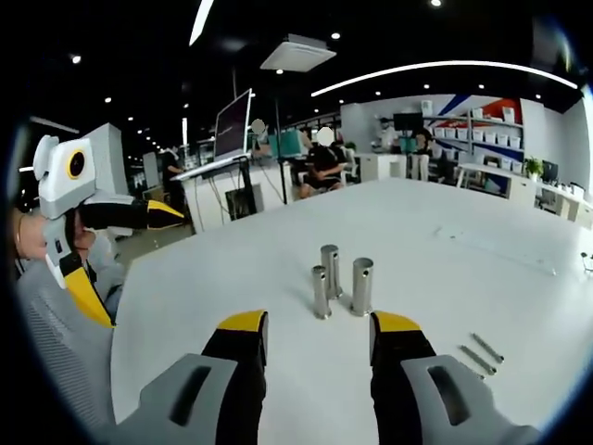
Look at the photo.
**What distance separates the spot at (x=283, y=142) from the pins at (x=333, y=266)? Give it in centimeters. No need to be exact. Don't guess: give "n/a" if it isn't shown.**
Around 174 cm.

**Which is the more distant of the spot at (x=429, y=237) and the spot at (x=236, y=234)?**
The spot at (x=236, y=234), I'd say.

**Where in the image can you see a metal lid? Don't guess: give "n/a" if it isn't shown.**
n/a

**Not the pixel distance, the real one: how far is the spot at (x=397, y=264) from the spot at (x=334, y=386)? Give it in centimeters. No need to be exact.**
Best guess: 20 cm.

